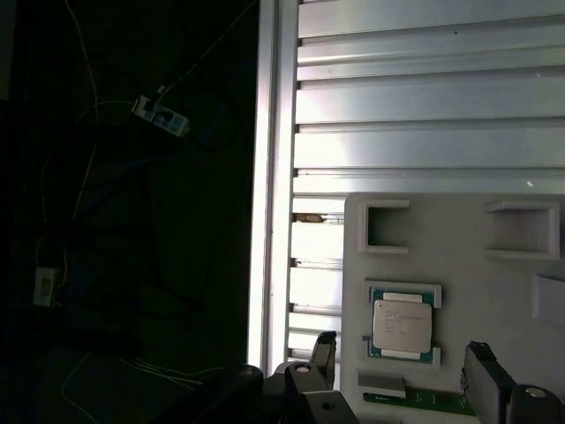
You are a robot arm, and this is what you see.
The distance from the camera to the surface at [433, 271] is 10.8 inches.
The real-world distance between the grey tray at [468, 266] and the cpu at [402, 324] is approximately 2.7 inches.
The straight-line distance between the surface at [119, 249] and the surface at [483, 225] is 48.8 inches.
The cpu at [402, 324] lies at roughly 10.4 inches from the camera.
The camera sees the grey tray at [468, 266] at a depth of 10.5 inches.
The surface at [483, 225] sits 10.5 inches from the camera.
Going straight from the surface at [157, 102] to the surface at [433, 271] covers 47.8 inches.
